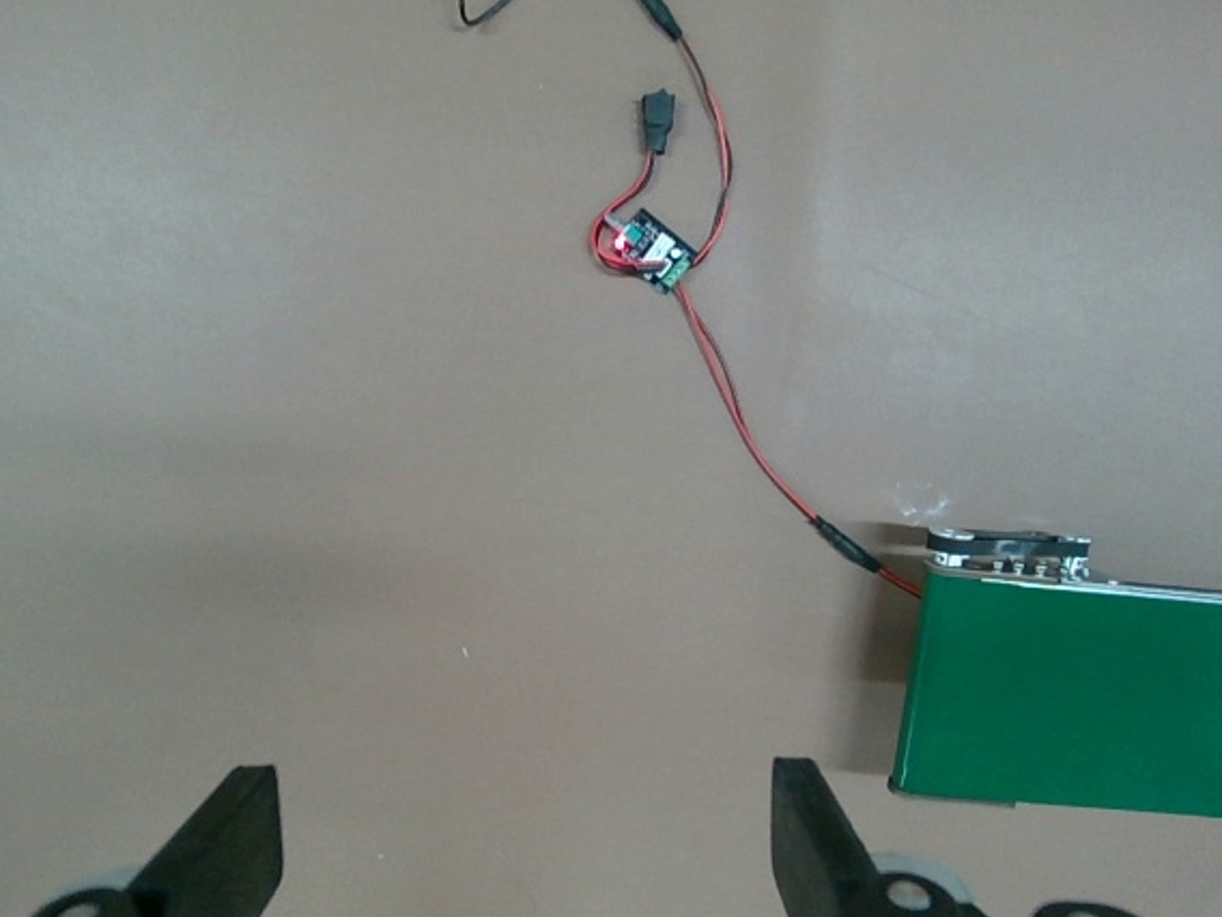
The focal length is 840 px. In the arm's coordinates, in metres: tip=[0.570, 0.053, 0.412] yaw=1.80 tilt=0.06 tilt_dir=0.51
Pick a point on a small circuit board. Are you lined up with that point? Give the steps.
Small circuit board: pixel (646, 242)
Where the gripper would land: (557, 465)
Error right in the image ≈ 0.062 m
Error up in the image ≈ 0.149 m
Image right, in the arm's axes = (cos(yaw), sin(yaw)) = (cos(1.80), sin(1.80)) = (-0.227, 0.974)
Image up, in the arm's axes = (-sin(yaw), cos(yaw)) = (-0.974, -0.227)
Move = error right × image right + error up × image up = 0.062 × (-0.227, 0.974) + 0.149 × (-0.974, -0.227) = (-0.159, 0.027) m
Target = tip + move = (0.570, 0.053) + (-0.159, 0.027) = (0.411, 0.080) m
Distance to move = √((-0.159)² + 0.027²) = 0.161 m
Lined up (within 0.02 m)? 0.161 ≥ 0.02, so no
